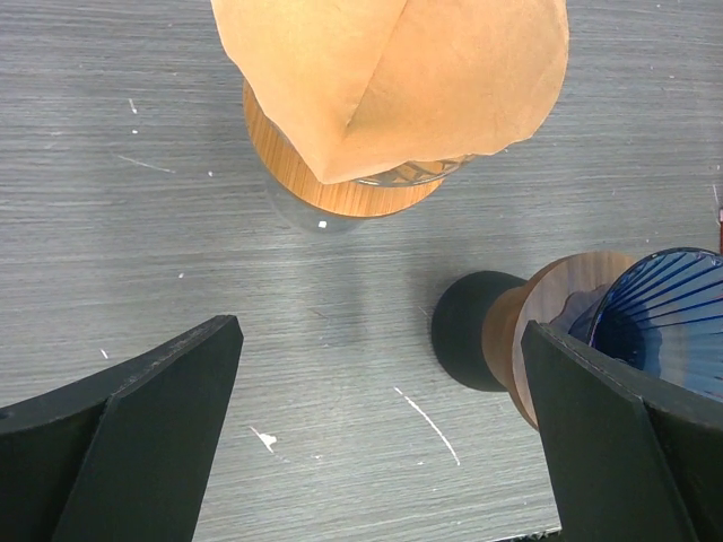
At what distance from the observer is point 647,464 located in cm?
7.7

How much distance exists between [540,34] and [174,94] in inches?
10.52

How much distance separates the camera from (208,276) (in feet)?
1.118

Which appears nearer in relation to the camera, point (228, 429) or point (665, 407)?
point (665, 407)

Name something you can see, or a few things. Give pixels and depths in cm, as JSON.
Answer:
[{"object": "desk", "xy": [77, 169], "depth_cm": 32.9}, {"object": "brown filter", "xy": [393, 79], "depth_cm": 20.8}]

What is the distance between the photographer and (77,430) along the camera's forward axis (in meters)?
0.074

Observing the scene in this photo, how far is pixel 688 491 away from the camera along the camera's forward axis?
0.217 feet

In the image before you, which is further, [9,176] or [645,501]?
[9,176]

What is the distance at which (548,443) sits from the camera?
12.3 centimetres

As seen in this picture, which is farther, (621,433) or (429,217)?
(429,217)

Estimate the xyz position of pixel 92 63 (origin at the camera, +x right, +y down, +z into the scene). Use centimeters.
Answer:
(-18.0, -13.9, 33.4)

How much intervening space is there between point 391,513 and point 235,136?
294mm

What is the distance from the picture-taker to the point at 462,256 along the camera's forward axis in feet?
1.227

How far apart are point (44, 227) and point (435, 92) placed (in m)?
0.271

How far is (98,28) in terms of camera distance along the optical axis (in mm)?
336

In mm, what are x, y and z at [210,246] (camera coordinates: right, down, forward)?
(-103, -17, 342)

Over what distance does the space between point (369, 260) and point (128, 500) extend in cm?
28.1

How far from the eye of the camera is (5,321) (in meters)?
0.318
